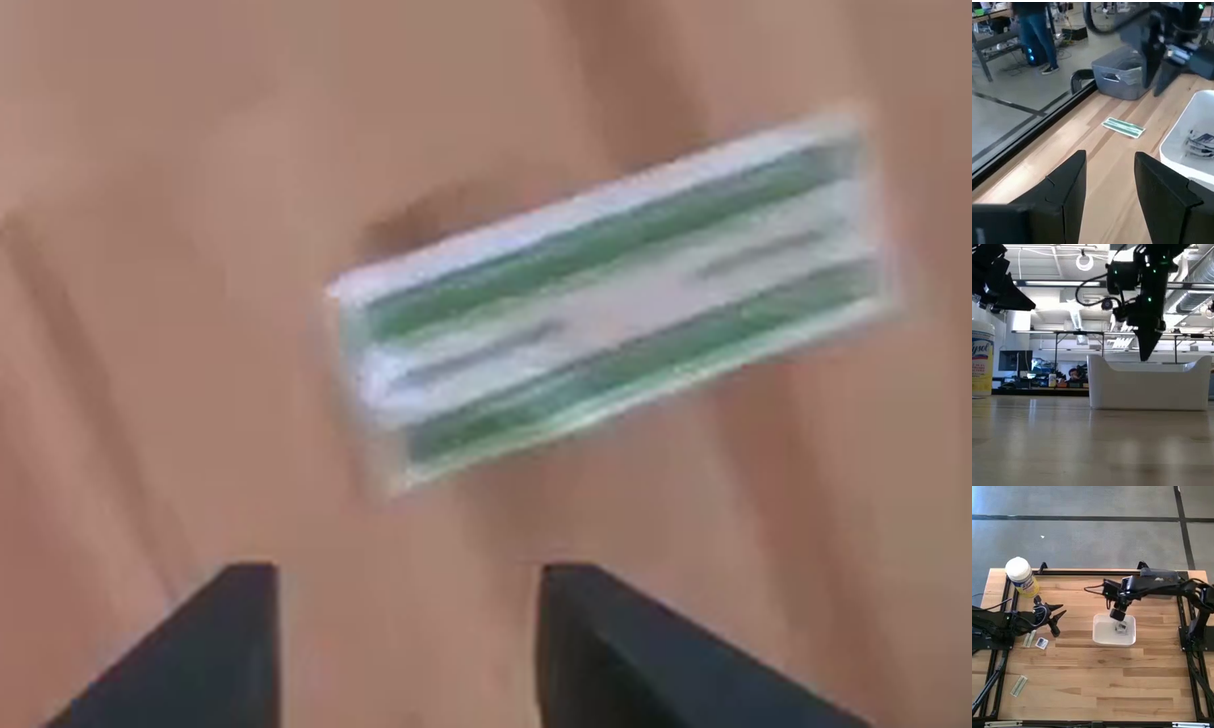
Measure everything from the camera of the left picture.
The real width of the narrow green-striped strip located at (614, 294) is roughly 0.036 m.
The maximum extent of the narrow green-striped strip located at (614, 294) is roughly 0.094 m.
